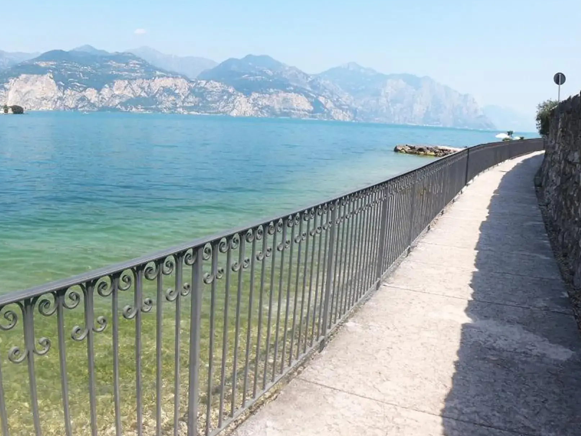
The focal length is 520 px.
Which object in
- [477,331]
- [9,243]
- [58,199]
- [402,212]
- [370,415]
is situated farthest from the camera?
[58,199]

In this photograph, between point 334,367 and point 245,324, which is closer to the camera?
point 334,367

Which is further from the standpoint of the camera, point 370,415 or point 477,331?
point 477,331

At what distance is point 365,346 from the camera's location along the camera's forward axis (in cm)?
532

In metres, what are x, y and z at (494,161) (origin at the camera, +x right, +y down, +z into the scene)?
(9.22, -2.76, 26.24)

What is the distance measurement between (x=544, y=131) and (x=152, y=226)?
32.2 meters

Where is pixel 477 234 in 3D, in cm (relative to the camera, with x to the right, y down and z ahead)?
(331, 25, 1043)

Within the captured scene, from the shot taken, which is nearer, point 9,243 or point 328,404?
point 328,404

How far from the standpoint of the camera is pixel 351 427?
3979 millimetres

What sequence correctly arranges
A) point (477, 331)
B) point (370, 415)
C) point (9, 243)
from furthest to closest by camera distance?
point (9, 243) → point (477, 331) → point (370, 415)

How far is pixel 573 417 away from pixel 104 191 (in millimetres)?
25081

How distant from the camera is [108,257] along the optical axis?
12.7 metres

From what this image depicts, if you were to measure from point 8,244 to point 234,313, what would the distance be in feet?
30.4

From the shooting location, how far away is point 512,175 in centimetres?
2201

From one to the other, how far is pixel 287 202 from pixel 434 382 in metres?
18.3

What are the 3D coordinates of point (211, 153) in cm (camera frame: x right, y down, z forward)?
(-902, -722, 5694)

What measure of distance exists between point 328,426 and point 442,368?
4.88 feet

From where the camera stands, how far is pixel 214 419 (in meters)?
4.29

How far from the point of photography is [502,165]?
2763cm

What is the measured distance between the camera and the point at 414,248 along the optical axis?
9147mm

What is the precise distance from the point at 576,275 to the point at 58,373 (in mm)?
6713

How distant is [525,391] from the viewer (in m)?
4.70

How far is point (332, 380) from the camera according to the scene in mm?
4610
